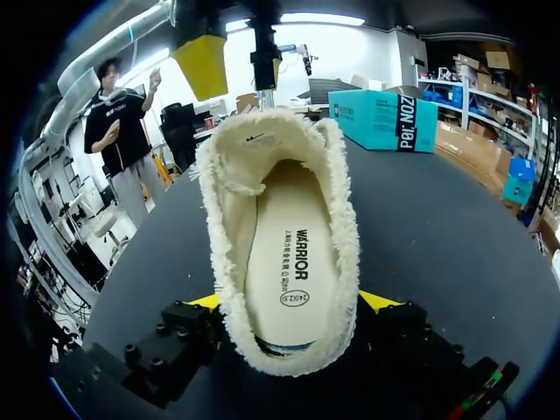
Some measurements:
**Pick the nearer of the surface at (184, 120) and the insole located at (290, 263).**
the insole located at (290, 263)

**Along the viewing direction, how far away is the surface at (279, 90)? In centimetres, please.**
approximately 244.2 centimetres

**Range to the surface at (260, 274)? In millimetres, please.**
approximately 113 millimetres

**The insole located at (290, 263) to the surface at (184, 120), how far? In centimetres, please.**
approximately 213.7 centimetres

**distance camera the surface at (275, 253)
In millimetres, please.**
approximately 126 millimetres

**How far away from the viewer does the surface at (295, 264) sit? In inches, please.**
approximately 4.6 inches

